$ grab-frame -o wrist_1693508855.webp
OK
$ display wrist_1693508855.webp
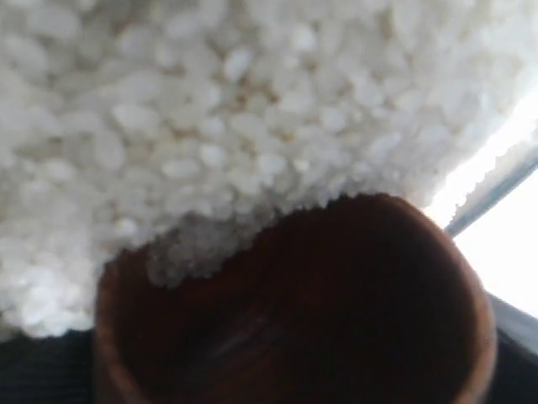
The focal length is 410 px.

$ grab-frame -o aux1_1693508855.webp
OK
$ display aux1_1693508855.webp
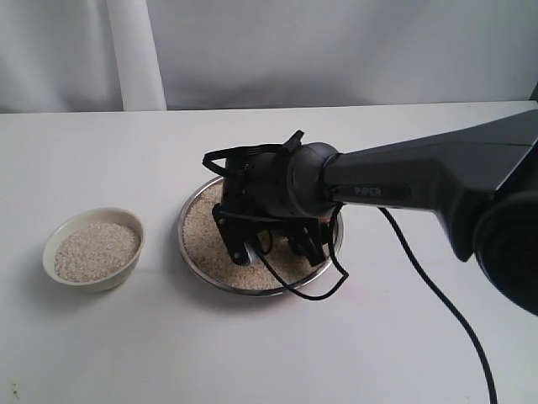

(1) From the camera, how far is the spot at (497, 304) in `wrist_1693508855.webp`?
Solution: It's roughly 0.086 meters from the lens.
